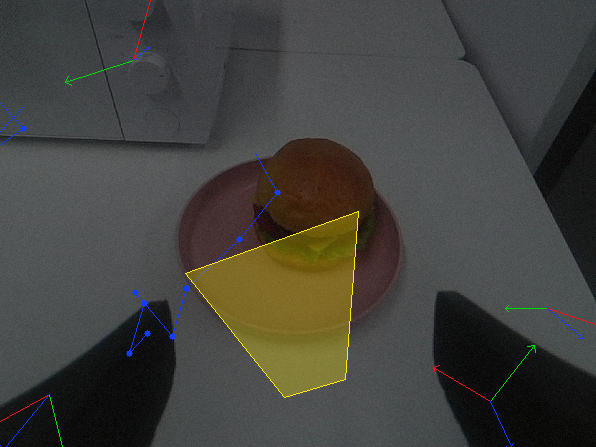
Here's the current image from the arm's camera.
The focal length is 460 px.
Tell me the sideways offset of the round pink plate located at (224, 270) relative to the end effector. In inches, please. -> Left 2.4in
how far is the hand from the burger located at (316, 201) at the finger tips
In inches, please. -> Approx. 9.9in
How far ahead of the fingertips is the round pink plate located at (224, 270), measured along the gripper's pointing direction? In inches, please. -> Approx. 10.7in
